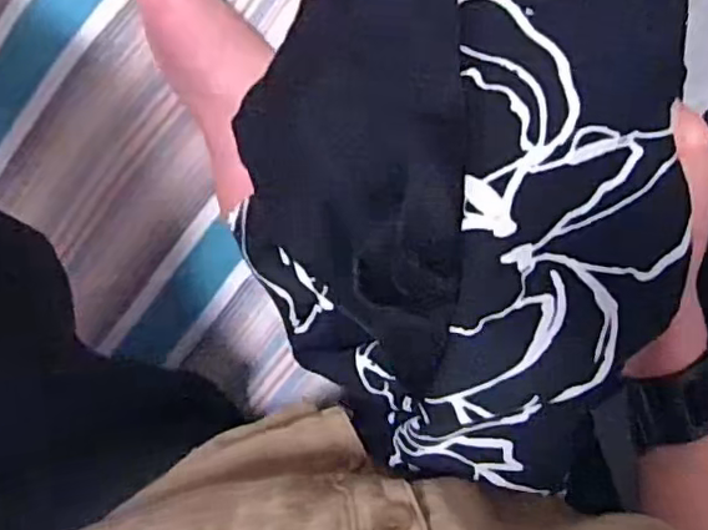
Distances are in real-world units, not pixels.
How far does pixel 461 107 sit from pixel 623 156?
5.6 cm

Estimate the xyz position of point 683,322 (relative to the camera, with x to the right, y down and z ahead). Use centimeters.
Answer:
(15.4, 2.6, 31.5)

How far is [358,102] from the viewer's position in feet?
0.819

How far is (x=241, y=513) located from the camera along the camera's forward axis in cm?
24.4

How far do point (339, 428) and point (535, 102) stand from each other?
7.32 inches

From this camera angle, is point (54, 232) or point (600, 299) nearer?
point (600, 299)

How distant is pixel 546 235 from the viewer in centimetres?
22.5

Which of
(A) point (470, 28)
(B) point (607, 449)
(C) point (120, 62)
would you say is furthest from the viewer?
(C) point (120, 62)

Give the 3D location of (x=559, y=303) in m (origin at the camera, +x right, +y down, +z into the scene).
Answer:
(0.069, 0.013, 0.233)

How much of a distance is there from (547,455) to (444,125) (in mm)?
132

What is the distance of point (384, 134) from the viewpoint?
0.241 metres

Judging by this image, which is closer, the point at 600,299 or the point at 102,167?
the point at 600,299

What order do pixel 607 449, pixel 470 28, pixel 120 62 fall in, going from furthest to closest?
pixel 120 62
pixel 607 449
pixel 470 28

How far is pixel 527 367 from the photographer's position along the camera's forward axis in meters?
0.239

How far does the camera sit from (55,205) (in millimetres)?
517

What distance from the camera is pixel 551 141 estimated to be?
21.6cm

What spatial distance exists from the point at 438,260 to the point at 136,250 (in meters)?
0.349

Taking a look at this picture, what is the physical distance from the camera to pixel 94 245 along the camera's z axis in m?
0.525

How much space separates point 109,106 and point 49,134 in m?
0.041

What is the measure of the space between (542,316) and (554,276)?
14 millimetres

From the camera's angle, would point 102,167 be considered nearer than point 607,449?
No

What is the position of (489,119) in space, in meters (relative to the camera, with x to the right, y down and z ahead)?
(0.042, -0.044, 0.220)

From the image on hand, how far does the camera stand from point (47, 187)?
1.690 ft
